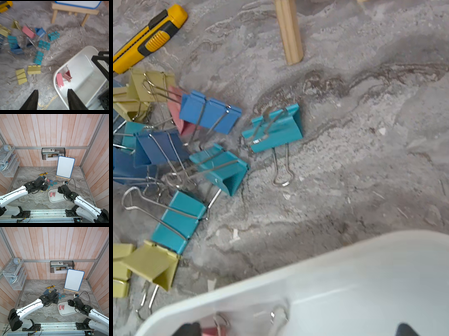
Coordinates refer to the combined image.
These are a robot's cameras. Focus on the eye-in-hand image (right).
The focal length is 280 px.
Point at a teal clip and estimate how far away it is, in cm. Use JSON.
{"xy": [274, 129], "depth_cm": 25.2}
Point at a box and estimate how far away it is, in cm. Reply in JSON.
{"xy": [389, 300], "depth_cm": 19.4}
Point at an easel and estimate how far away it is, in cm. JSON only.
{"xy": [289, 18], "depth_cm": 24.6}
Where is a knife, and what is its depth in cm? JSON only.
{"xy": [146, 41], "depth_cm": 38.1}
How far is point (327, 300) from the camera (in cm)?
21.0
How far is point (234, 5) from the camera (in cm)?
35.3
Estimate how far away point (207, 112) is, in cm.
27.2
